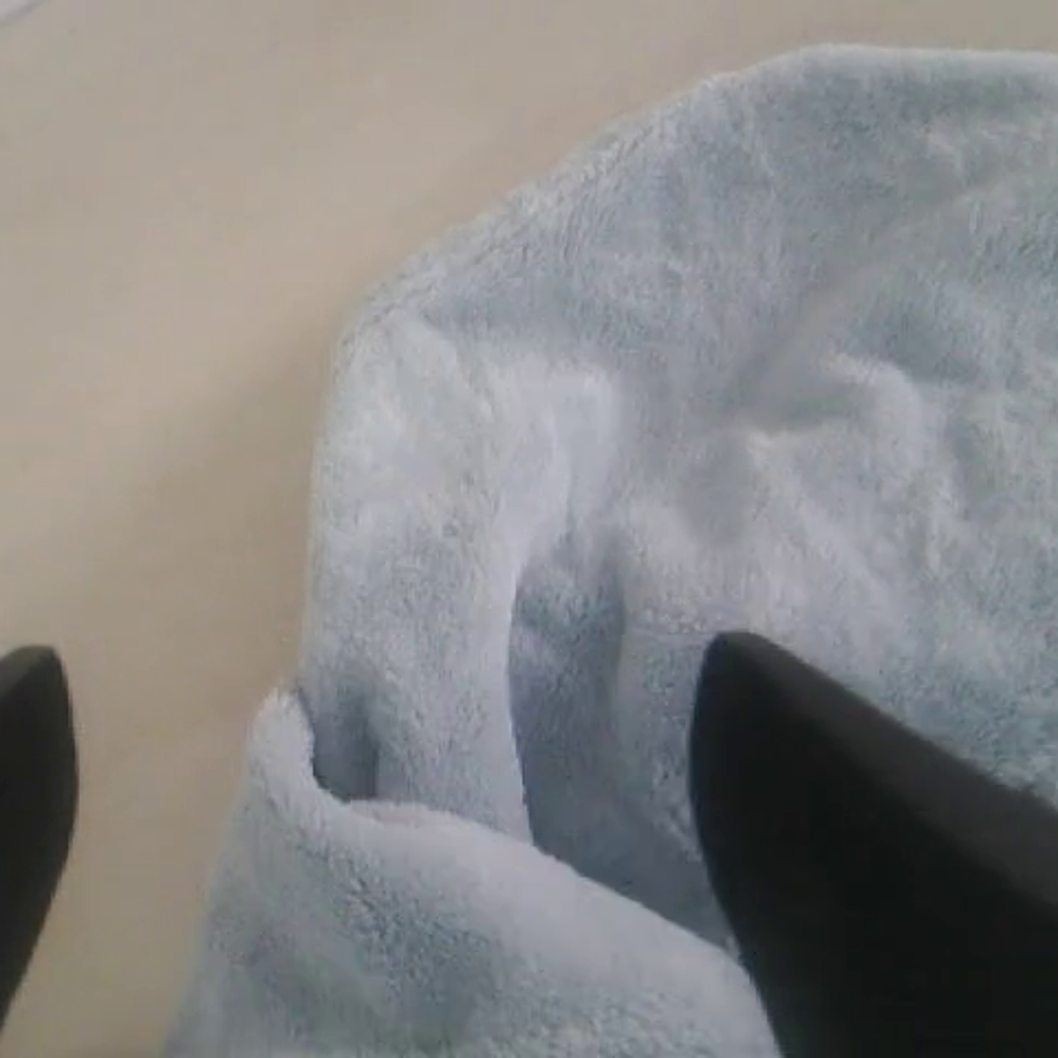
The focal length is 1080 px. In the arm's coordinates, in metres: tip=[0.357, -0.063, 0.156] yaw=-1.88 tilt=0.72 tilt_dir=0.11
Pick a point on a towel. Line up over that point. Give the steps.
Towel: at (750, 373)
Going straight down, the gripper lands at: (584, 788)
Error right in the picture ≈ 0.041 m
Error up in the picture ≈ 0.100 m
Picture right, in the arm's axes = (cos(yaw), sin(yaw)) = (cos(-1.88), sin(-1.88)) = (-0.304, -0.953)
Picture up, in the arm's axes = (-sin(yaw), cos(yaw)) = (0.953, -0.304)
Move = error right · picture right + error up · picture up = 0.041 · (-0.304, -0.953) + 0.100 · (0.953, -0.304) = (0.083, -0.069) m
Goal = tip + move = (0.357, -0.063) + (0.083, -0.069) = (0.440, -0.132) m
Distance to move = √(0.083² + (-0.069)²) = 0.108 m
Lined up to begin with (within 0.02 m)? 0.108 ≥ 0.02, so no
